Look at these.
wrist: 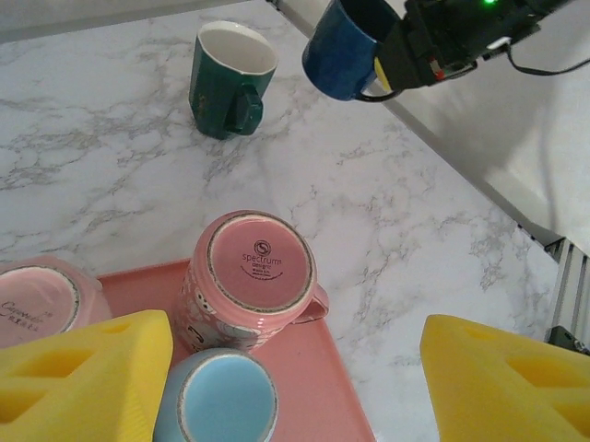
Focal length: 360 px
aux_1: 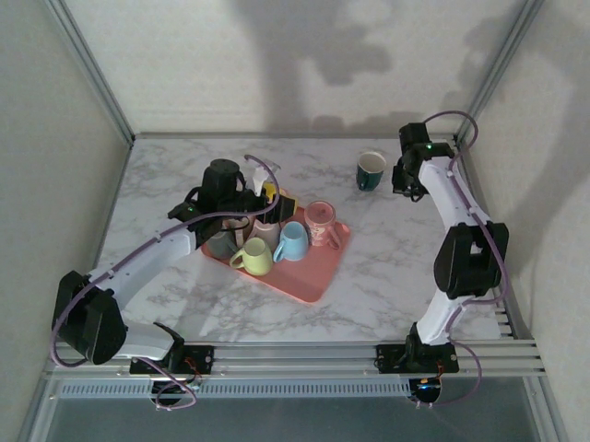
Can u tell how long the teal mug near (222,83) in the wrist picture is 12.4 centimeters
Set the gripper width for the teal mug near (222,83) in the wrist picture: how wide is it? 8.3 centimeters
